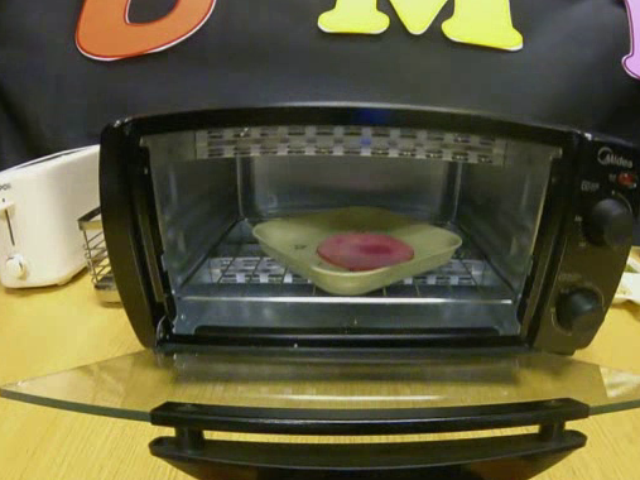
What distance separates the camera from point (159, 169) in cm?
23.3

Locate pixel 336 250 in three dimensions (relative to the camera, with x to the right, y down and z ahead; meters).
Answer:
(0.012, 0.009, 0.306)

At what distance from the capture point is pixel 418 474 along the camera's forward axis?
79 mm

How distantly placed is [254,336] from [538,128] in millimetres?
218

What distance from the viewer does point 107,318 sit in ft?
1.09

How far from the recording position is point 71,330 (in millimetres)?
316

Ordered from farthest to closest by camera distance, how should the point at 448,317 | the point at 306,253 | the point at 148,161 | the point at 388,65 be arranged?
the point at 388,65 > the point at 306,253 > the point at 448,317 > the point at 148,161

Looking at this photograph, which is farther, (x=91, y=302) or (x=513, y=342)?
(x=91, y=302)

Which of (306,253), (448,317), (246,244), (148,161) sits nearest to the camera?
(148,161)

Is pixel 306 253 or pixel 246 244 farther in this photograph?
pixel 246 244

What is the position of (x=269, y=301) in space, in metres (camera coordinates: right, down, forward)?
(-0.035, 0.047, 0.274)

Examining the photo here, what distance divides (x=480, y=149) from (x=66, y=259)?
0.43 meters

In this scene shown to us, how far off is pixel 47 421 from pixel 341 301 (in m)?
0.24

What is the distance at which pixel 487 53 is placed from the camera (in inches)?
21.12

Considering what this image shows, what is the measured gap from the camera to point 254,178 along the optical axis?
0.44m

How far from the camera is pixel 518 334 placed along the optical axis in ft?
0.78

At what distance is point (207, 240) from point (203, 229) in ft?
0.05

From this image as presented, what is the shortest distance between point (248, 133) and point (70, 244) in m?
0.33

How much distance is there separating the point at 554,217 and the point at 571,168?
0.04m

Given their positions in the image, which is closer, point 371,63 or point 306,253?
point 306,253

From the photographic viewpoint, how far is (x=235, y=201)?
16.16 inches

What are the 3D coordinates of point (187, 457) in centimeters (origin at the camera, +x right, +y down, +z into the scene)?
(-3.8, 6.3, 8.9)

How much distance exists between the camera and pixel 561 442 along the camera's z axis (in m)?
0.08
